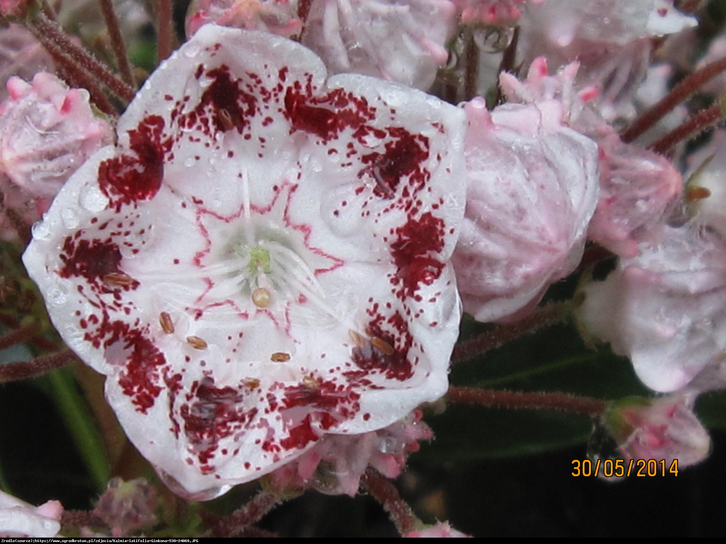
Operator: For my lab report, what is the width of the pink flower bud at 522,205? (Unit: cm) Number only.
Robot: 0.6
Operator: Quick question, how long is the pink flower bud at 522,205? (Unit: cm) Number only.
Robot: 1.2
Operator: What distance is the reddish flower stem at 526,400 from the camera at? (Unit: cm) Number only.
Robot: 9.7
